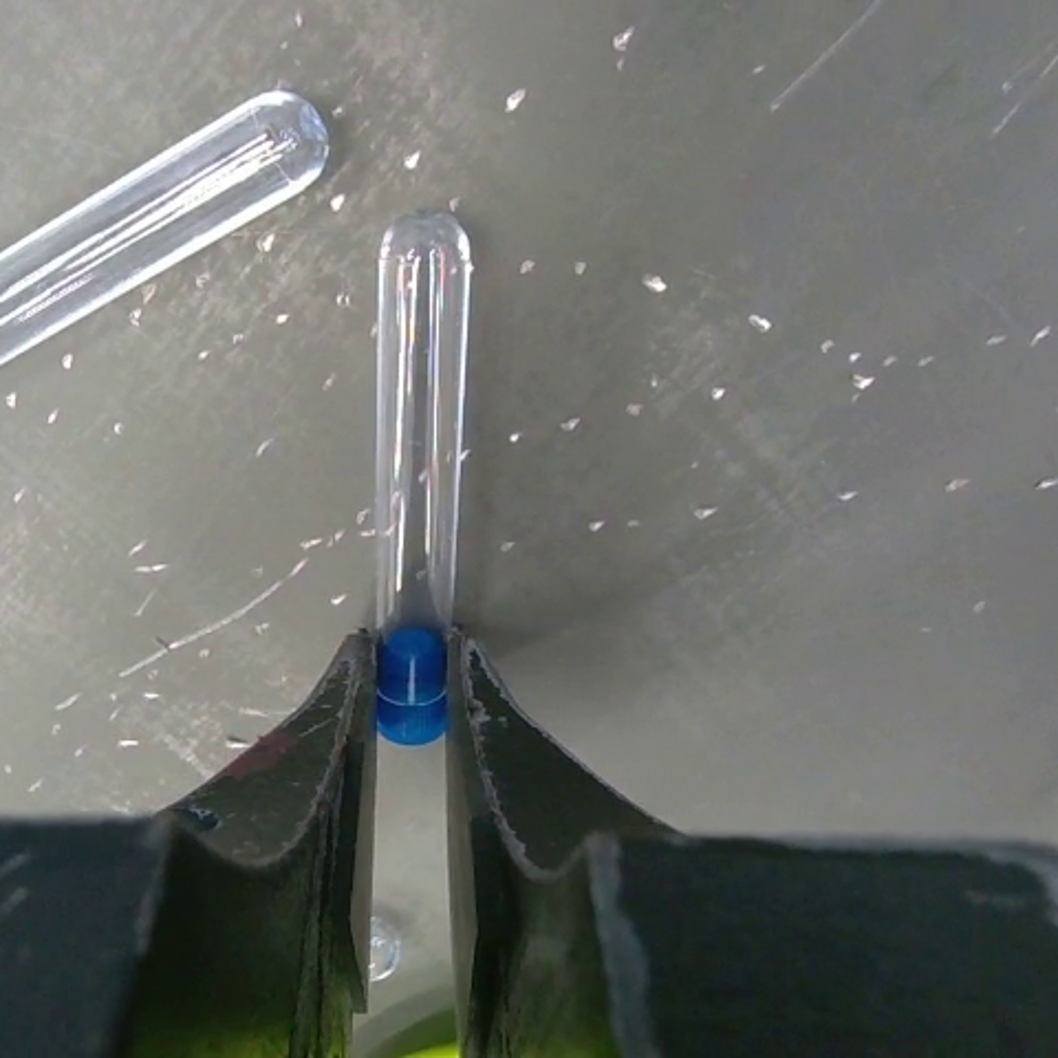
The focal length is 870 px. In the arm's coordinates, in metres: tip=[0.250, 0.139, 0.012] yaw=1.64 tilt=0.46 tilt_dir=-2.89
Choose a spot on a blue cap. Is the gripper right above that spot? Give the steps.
Blue cap: pixel (411, 710)
Going straight down, the gripper lands at: (418, 646)
Error right in the image ≈ 0.000 m
Error up in the image ≈ -0.006 m
Image right, in the arm's axes = (cos(yaw), sin(yaw)) = (cos(1.64), sin(1.64)) = (-0.069, 0.998)
Image up, in the arm's axes = (-sin(yaw), cos(yaw)) = (-0.998, -0.069)
Move = error right * image right + error up * image up = 0.000 * (-0.069, 0.998) + (-0.006) * (-0.998, -0.069) = (0.006, 0.000) m
Target = tip + move = (0.250, 0.139) + (0.006, 0.000) = (0.256, 0.139) m
Length of the move = sqrt(0.006^2 + 0.000^2) = 0.006 m
Lined up (within 0.02 m)? 0.006 < 0.02, so yes
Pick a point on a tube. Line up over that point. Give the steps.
Tube: pixel (258, 155)
Going straight down, the gripper lands at: (418, 646)
Error right in the image ≈ -0.022 m
Error up in the image ≈ 0.079 m
Image right, in the arm's axes = (cos(yaw), sin(yaw)) = (cos(1.64), sin(1.64)) = (-0.069, 0.998)
Image up, in the arm's axes = (-sin(yaw), cos(yaw)) = (-0.998, -0.069)
Move = error right * image right + error up * image up = -0.022 * (-0.069, 0.998) + 0.079 * (-0.998, -0.069) = (-0.077, -0.027) m
Target = tip + move = (0.250, 0.139) + (-0.077, -0.027) = (0.173, 0.112) m
Length of the move = sqrt((-0.077)^2 + (-0.027)^2) = 0.082 m
Lined up to begin with (within 0.02 m)? 0.082 >= 0.02, so no
